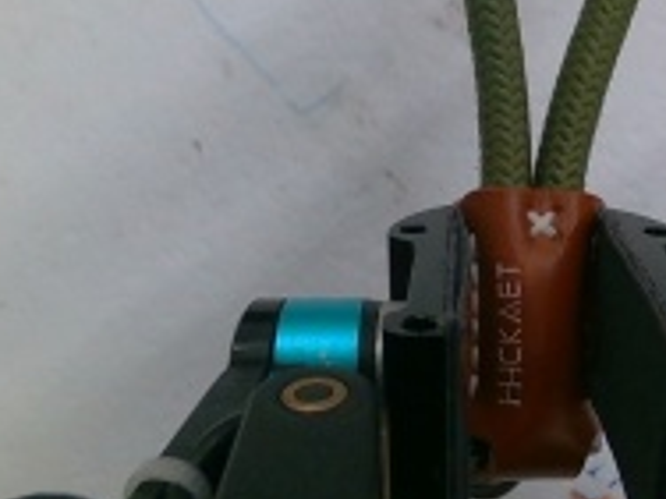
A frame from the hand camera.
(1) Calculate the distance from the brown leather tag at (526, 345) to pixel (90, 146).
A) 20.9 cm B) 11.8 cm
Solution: B)
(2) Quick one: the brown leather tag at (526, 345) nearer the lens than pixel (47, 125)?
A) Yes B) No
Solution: A)
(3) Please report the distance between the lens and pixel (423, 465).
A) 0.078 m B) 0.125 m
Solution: A)
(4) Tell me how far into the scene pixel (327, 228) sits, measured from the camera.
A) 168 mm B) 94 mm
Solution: A)
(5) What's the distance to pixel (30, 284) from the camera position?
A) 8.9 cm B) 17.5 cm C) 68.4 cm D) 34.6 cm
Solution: B)
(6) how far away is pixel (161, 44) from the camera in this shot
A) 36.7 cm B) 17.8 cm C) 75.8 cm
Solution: B)
